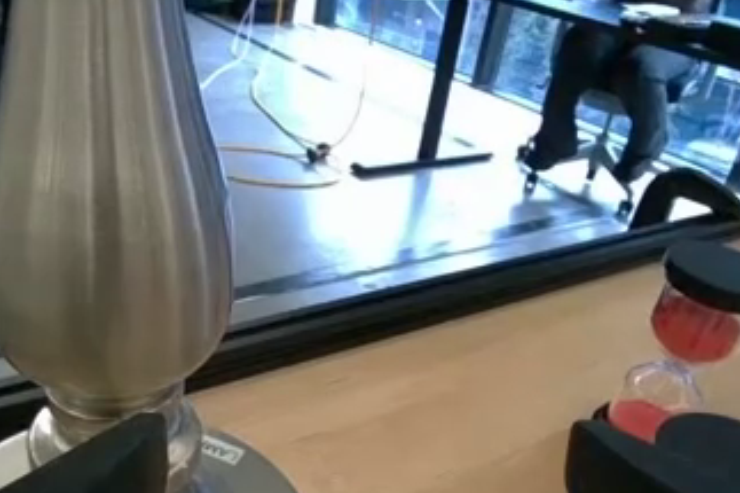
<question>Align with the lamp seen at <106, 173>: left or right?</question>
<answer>Should be left.</answer>
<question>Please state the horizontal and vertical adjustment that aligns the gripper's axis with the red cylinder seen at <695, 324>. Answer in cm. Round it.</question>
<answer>The alignment correction needed for the red cylinder seen at <695, 324> in the gripper frame is 15 cm to the right and 5 cm down.</answer>
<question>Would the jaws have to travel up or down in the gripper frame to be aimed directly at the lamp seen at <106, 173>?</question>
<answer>In the end effector's frame, pointing straight at the lamp seen at <106, 173> requires the gripper to move up.</answer>
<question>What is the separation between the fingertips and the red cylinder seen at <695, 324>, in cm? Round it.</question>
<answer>The red cylinder seen at <695, 324> is 24 cm away.</answer>
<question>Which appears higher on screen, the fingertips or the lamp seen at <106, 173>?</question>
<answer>The lamp seen at <106, 173> is higher in the image.</answer>
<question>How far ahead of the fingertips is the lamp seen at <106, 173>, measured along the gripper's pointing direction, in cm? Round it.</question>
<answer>Roughly 5 cm ahead of the tips.</answer>
